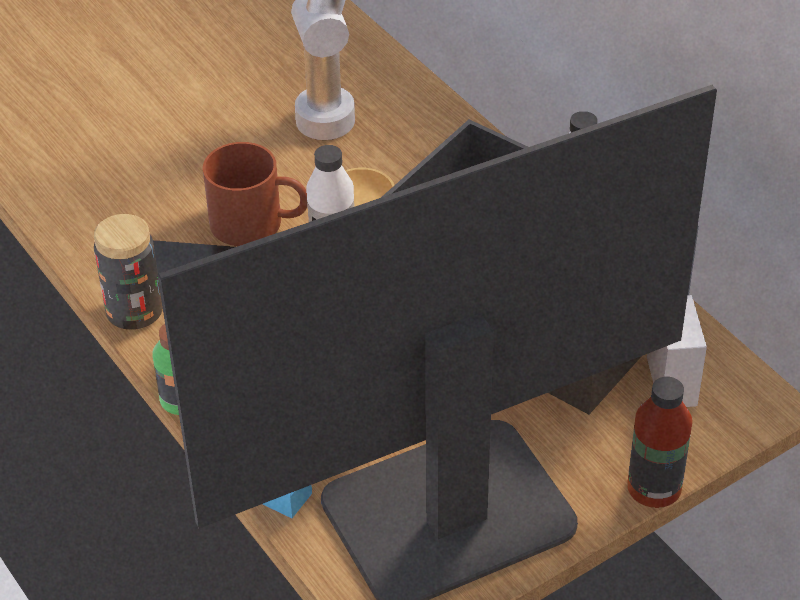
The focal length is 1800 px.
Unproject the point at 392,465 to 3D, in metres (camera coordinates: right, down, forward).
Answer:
(-0.008, 0.168, 1.827)

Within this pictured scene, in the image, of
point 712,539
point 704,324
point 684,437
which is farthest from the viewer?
point 712,539

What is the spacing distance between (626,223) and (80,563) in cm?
132.1

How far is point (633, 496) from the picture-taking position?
71.00 inches

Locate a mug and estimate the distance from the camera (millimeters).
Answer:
[250, 204], 2026 millimeters

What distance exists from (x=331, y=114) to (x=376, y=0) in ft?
1.900

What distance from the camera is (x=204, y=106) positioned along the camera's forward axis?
224.9 centimetres

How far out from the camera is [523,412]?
1.887 m

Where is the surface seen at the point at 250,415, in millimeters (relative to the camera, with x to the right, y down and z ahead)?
(-129, 100, 1551)

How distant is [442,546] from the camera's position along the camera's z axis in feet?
5.756

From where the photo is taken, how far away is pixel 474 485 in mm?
1728

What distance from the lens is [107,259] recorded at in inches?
74.96

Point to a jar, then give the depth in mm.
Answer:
(127, 271), 1909 mm

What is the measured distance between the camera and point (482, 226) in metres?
1.528

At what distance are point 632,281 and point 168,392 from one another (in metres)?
0.509

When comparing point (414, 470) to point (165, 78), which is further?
point (165, 78)

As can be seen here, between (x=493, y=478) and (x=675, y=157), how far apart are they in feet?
1.342

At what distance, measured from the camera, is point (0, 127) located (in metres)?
2.226

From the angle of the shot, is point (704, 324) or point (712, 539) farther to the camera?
point (712, 539)
